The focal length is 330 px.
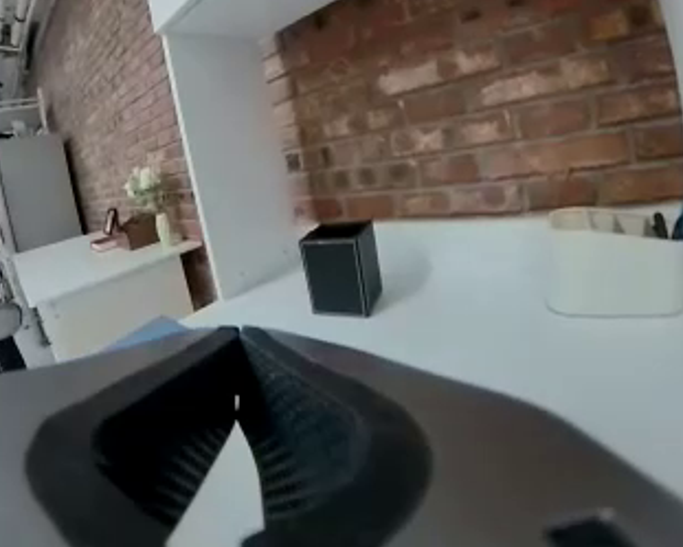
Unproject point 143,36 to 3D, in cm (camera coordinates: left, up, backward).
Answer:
(69.5, 85.0, -85.3)

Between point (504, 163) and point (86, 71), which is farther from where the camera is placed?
point (86, 71)

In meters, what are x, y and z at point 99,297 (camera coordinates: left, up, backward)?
(0.696, -0.114, -0.841)

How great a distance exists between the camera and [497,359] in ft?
1.207

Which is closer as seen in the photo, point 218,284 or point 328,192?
point 218,284

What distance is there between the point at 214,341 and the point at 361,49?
25.20 inches

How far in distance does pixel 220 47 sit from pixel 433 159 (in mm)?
459

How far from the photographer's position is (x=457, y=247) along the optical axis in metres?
0.562

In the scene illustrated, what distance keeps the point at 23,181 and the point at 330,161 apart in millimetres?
2120

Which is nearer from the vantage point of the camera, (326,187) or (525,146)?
(525,146)

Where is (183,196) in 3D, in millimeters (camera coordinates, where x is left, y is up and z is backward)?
(558, 257, -1076)

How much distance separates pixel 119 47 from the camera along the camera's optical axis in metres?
0.962

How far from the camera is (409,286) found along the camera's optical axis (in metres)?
0.555

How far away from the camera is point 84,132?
1.473 m

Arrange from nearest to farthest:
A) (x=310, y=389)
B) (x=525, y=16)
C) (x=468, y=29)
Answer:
1. (x=310, y=389)
2. (x=525, y=16)
3. (x=468, y=29)

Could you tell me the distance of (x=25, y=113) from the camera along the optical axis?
163.8 cm

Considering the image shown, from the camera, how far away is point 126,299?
0.918 meters

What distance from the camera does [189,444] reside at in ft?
0.298

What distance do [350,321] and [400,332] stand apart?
0.074m

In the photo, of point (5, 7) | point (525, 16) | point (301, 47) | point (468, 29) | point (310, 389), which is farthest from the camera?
point (5, 7)

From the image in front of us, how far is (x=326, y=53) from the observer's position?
1.935 feet

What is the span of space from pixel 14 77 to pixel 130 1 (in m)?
2.743

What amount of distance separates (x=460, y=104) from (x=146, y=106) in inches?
44.25
